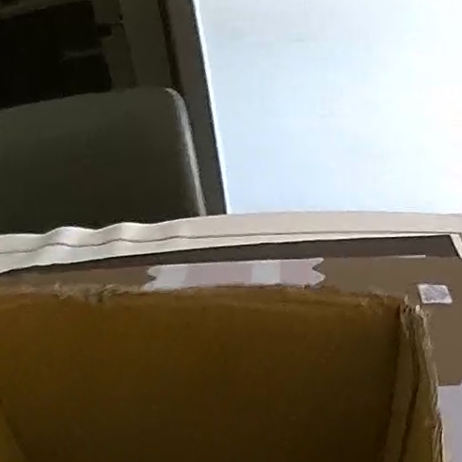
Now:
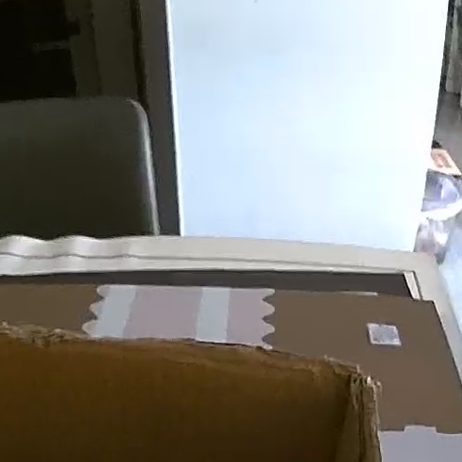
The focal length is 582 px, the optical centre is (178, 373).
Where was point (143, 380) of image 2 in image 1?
[196, 331]
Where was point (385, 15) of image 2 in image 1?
out of view
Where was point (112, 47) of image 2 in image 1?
[144, 46]
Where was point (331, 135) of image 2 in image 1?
[369, 116]
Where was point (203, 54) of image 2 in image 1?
[235, 44]
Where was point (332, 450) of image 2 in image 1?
[388, 391]
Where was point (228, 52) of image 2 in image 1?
[259, 40]
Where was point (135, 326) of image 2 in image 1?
hidden
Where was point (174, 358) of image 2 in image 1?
[224, 304]
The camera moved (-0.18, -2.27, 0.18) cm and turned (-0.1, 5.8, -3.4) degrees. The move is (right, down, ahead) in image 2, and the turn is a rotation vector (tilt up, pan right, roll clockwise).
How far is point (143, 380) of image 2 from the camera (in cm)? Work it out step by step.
Same point in image 1: (196, 331)
Lens distortion: small
Corrected for the turn = (196, 331) rotated by (0.1, -5.8, 3.4) degrees = (140, 329)
Disparity in y = 329 - 380 = -51 px
Pixels from centre = 329 - 373 = -44 px
Depth = (focal length · move down - pixels from centre · move ahead) / disparity = (582 · (-2.27) - (-44) · 0.18) / (-51) = (-1321.14 - (-7.92)) / (-51) = -1313.22 / (-51) = 25.7 cm
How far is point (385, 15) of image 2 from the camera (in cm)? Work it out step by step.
Same point in image 1: out of view, so can't triangulate
Depth by eye ≈ 98.0 cm
